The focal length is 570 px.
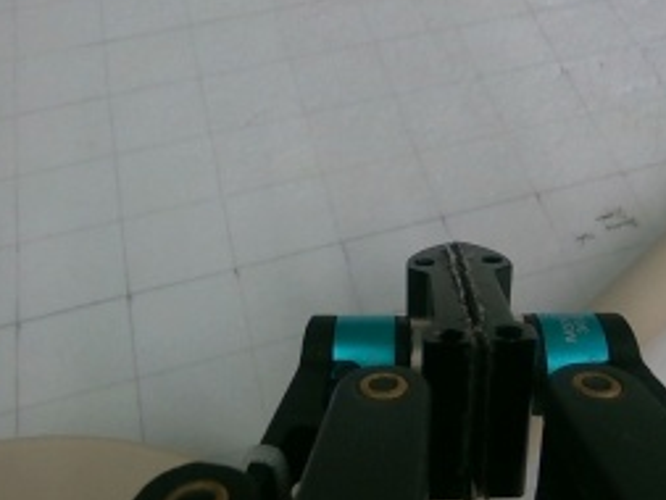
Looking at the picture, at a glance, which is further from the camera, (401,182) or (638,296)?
(401,182)

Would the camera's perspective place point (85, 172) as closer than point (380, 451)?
No

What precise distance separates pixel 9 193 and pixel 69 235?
0.02m

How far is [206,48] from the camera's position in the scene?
0.16m

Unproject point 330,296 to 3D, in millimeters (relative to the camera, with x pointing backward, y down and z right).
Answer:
(-125, 10, 0)

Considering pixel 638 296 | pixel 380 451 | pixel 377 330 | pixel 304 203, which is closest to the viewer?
pixel 380 451

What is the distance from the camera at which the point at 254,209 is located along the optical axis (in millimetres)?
137

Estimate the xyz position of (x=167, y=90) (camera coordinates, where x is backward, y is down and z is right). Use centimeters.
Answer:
(-15.7, -4.2, -4.3)

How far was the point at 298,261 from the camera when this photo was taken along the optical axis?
0.426 feet

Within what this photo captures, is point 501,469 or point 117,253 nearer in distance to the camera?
point 501,469

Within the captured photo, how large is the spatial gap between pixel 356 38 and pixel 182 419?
109 millimetres

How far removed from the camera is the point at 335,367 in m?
0.07

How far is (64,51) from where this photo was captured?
167mm

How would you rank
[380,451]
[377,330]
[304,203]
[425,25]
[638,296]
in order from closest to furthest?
[380,451]
[377,330]
[638,296]
[304,203]
[425,25]

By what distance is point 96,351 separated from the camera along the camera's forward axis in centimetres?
12.5

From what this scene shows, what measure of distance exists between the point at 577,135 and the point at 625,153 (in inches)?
0.49

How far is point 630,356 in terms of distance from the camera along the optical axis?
0.07 meters

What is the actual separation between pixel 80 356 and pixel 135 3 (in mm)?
105

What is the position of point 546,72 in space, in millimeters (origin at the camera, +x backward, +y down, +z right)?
(-150, -48, 57)

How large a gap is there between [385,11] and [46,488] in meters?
0.14

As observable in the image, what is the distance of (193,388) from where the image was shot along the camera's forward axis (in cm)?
11.9

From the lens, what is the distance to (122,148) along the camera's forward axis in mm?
149

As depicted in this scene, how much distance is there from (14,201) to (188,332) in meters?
0.06
